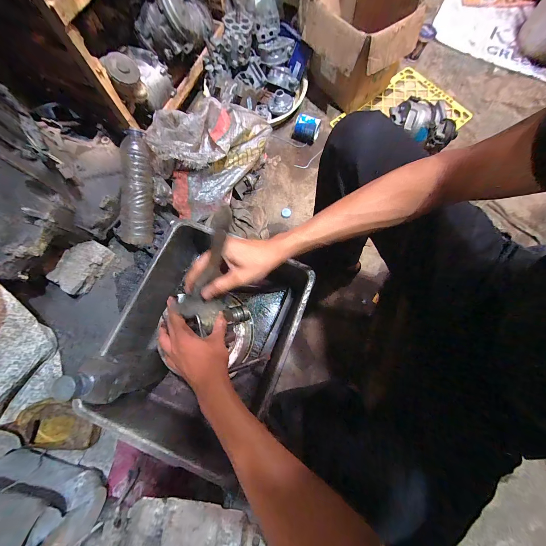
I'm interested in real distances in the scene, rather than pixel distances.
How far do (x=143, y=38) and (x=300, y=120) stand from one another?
0.496 meters

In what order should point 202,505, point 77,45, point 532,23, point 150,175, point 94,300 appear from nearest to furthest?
point 202,505
point 77,45
point 150,175
point 94,300
point 532,23

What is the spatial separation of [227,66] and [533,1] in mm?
1279

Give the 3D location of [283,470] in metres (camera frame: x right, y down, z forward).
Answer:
(0.011, 0.195, 0.238)

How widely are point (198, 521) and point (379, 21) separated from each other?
146.8 cm

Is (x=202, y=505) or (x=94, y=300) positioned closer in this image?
(x=202, y=505)

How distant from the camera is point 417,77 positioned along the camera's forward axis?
90.0cm

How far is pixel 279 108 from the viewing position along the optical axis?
32.52 inches

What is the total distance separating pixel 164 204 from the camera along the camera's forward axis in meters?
0.759

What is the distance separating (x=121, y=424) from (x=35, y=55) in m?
0.880

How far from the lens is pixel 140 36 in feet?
2.203

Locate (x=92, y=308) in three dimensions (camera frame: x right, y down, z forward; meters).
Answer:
(-0.569, 0.112, 0.760)

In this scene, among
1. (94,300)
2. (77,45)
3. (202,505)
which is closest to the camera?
(202,505)

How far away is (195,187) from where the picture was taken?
0.736 metres

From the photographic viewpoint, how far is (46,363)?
675 mm

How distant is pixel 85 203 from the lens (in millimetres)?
651

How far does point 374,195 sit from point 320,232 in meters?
0.080

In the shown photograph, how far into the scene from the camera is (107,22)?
66.2 cm

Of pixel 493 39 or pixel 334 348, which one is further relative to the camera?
pixel 493 39

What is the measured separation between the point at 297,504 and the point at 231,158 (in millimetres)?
785

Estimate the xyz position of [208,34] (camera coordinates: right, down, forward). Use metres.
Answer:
(-0.210, -0.775, 0.780)

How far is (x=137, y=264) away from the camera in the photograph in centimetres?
75.9

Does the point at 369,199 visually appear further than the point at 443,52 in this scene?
No
